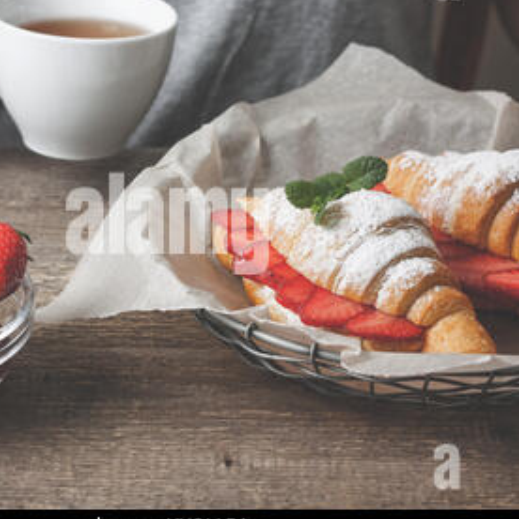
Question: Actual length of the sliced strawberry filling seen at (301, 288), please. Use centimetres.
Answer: about 10.5 centimetres

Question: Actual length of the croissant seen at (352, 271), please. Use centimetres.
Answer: about 13.3 centimetres

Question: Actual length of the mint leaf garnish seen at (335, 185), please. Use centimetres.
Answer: about 4.6 centimetres

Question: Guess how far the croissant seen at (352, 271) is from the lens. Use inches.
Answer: about 22.4 inches

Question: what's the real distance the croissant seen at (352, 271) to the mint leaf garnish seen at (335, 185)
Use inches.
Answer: about 1.9 inches

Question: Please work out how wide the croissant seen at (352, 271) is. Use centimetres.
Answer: about 6.3 centimetres

